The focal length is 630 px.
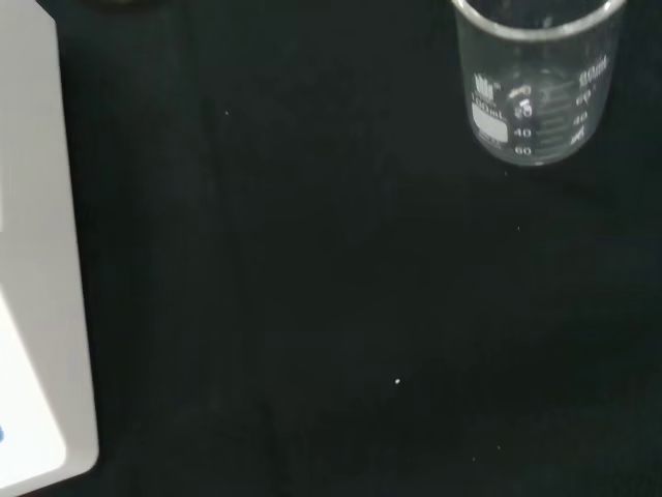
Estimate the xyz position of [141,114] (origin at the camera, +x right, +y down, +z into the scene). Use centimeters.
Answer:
(-9.1, -6.4, 30.2)

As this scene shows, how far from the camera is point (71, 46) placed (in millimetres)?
332

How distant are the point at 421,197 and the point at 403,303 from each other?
4.4 cm

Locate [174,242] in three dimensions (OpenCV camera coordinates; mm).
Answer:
(-68, -3, 269)

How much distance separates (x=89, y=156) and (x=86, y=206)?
2.7cm

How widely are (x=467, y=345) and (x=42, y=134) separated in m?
0.20

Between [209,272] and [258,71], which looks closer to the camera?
[209,272]

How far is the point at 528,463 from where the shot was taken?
0.20m

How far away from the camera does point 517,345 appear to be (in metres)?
0.22

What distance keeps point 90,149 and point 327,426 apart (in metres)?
0.17

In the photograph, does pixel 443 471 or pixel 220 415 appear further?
pixel 220 415

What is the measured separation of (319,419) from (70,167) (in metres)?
0.17

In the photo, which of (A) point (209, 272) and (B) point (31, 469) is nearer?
(B) point (31, 469)

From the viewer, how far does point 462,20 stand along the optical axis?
189mm

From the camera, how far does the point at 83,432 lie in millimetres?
230

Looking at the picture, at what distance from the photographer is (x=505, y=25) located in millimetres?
221

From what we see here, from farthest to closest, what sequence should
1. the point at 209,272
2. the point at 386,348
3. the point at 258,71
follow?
the point at 258,71 → the point at 209,272 → the point at 386,348

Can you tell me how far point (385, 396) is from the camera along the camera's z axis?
0.22 meters

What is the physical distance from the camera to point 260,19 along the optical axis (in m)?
0.31

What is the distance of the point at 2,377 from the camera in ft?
0.72

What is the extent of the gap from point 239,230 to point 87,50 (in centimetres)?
14.3

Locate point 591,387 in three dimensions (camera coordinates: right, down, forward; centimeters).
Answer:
(8.4, 4.5, 20.8)

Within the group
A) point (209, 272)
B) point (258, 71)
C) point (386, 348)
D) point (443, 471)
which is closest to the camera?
point (443, 471)
